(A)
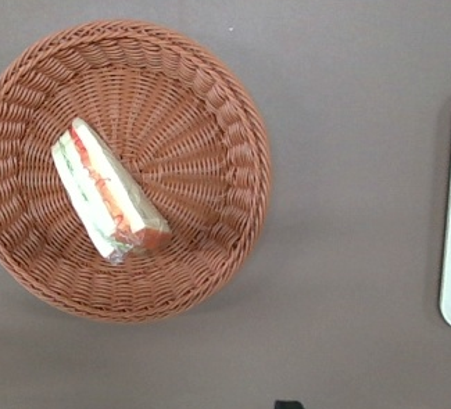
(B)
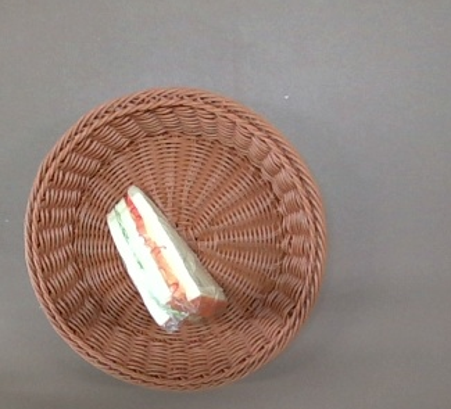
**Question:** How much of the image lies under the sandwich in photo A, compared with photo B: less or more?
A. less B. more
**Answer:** B.

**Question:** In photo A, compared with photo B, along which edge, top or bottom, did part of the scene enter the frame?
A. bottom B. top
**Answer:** A.

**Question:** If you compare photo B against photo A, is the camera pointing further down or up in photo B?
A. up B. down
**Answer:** A.

